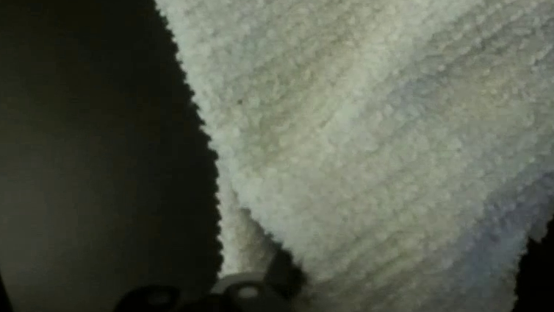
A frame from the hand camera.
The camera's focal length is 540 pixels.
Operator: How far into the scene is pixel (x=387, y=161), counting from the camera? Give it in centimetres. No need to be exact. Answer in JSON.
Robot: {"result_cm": 13}
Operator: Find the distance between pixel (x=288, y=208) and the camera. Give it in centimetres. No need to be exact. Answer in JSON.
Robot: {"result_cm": 14}
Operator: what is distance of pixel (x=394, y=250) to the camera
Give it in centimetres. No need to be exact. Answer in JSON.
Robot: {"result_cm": 13}
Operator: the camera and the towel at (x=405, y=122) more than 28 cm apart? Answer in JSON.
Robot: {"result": false}
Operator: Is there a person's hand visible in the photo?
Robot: No, there is no hand in view.
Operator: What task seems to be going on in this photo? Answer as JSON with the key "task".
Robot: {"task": "handling a cloth with a gripper"}
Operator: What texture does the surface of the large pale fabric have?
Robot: It has a bumpy, looped texture arranged in ridged rows.
